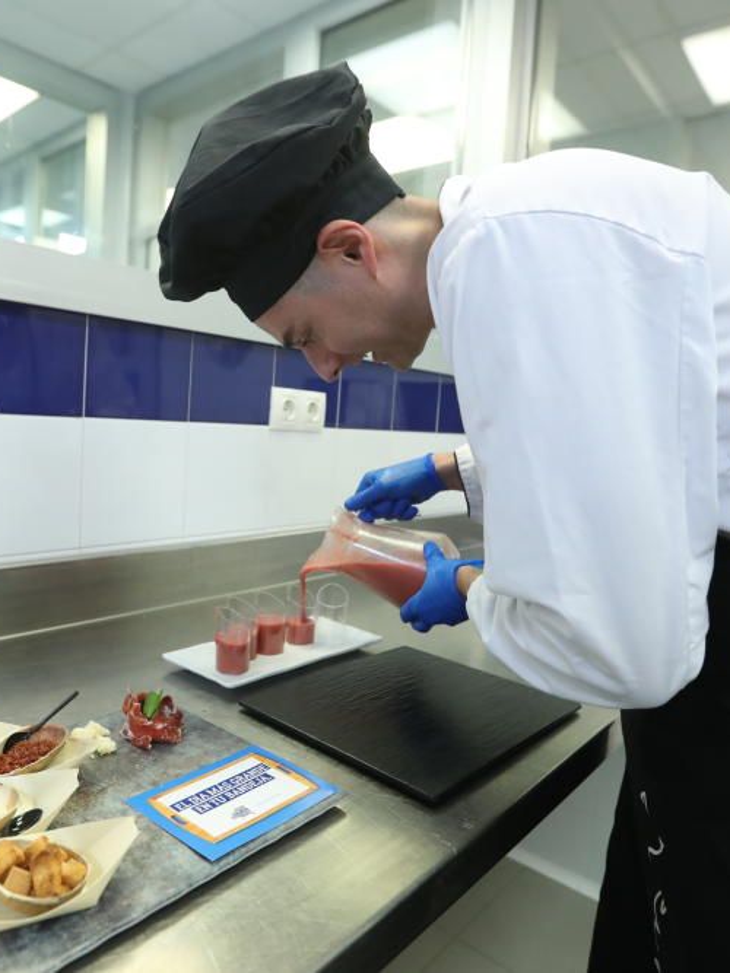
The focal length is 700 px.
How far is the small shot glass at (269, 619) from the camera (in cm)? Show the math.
Opposite edges: (270, 593), (270, 656)
Physical span ≈ 9.9 cm
Span in the image = 656 - 593 = 63 px
Distance = focal length × physical span / span in the image = 700 × 9.9 / 63 = 110.0 cm
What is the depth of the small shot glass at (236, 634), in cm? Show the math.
Opposite edges: (234, 602), (234, 677)
Physical span ≈ 10.8 cm
Span in the image = 677 - 602 = 75 px
Distance = focal length × physical span / span in the image = 700 × 10.8 / 75 = 100.8 cm
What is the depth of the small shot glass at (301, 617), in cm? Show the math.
Opposite edges: (300, 583), (300, 645)
Physical span ≈ 10.4 cm
Span in the image = 645 - 583 = 62 px
Distance = focal length × physical span / span in the image = 700 × 10.4 / 62 = 117.4 cm
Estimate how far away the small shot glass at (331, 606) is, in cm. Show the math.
Opposite edges: (331, 580), (331, 628)
Physical span ≈ 9.1 cm
Span in the image = 628 - 580 = 48 px
Distance = focal length × physical span / span in the image = 700 × 9.1 / 48 = 132.7 cm
